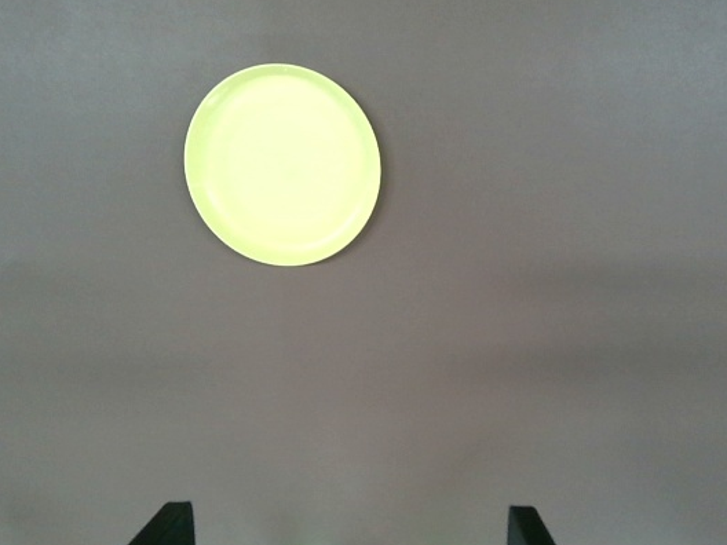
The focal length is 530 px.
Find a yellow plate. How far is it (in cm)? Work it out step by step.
Pixel: (282, 165)
Opposite edges: (282, 65), (282, 264)
Apparent size = 264 - 65 = 199 px
Real size: about 18.4 cm
Depth = focal length * real size / apparent size = 530 * 18.4 / 199 = 49.0 cm
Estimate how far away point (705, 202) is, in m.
0.531
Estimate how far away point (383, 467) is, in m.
0.623
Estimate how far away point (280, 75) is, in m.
0.481
